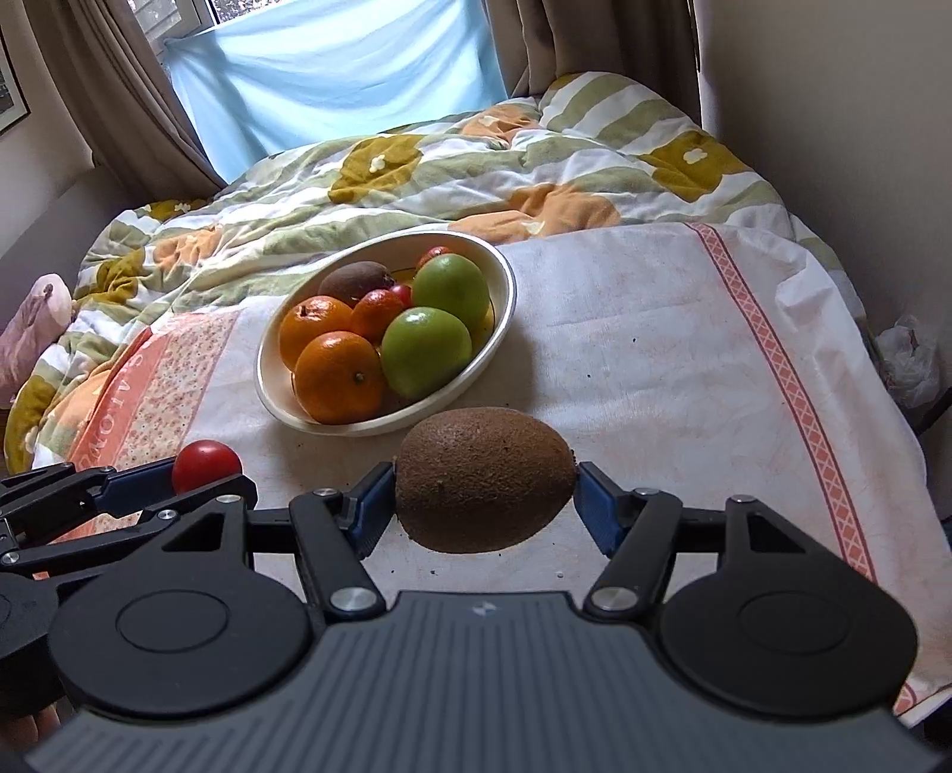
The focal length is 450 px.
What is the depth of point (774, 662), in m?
0.037
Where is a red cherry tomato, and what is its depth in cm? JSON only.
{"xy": [203, 462], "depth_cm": 15.1}
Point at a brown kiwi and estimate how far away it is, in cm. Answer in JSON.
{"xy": [481, 476], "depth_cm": 11.8}
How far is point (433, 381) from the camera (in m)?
0.251
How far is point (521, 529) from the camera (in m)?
0.120
